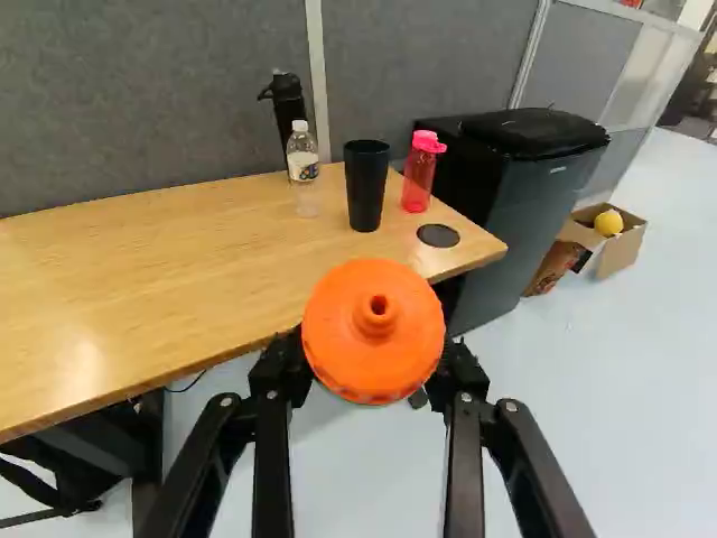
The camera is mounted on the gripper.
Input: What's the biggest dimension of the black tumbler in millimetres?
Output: 180mm.
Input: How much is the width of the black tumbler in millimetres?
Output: 73mm.
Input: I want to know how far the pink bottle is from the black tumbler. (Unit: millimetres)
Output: 149mm.
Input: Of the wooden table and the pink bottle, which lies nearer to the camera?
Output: The wooden table.
